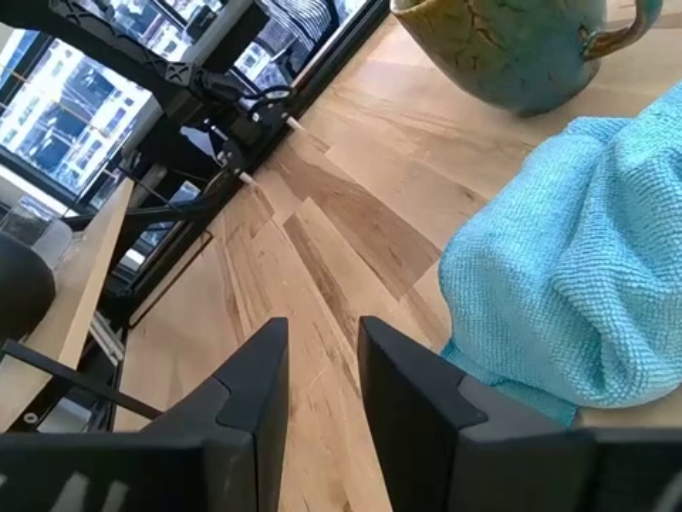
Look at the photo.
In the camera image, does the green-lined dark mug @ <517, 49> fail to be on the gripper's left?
yes
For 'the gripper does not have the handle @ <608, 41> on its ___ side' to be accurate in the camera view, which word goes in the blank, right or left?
left
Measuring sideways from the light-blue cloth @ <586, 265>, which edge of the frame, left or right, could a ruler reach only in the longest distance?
left
